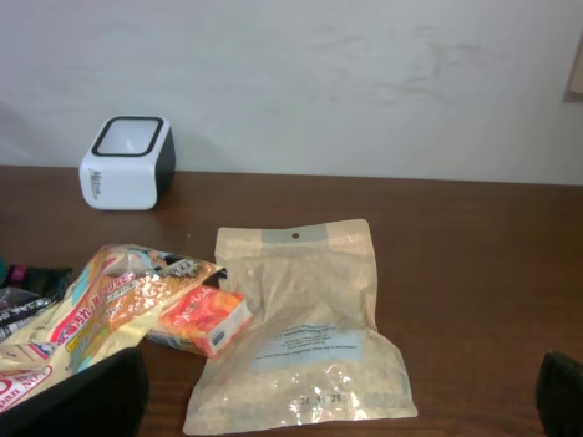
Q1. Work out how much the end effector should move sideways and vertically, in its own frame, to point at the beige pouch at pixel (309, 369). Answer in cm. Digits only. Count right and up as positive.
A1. (-2.1, -12.6)

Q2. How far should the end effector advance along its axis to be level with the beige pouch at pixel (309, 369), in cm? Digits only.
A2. 12.9

